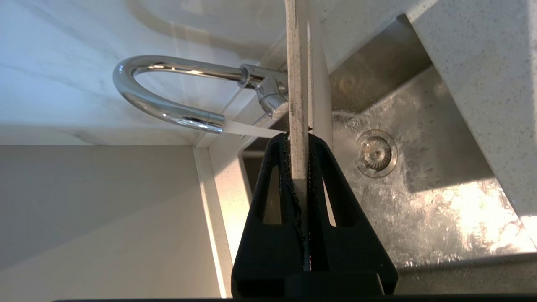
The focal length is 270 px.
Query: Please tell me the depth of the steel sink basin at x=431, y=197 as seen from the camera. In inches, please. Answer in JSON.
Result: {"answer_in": 21.5}
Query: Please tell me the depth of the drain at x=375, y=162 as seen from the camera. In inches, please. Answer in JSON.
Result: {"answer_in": 25.4}
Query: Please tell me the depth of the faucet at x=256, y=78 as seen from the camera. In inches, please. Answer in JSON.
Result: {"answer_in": 19.8}
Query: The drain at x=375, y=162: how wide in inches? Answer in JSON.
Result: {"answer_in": 3.5}
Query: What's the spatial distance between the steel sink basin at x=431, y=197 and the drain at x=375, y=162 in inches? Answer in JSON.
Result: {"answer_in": 5.6}
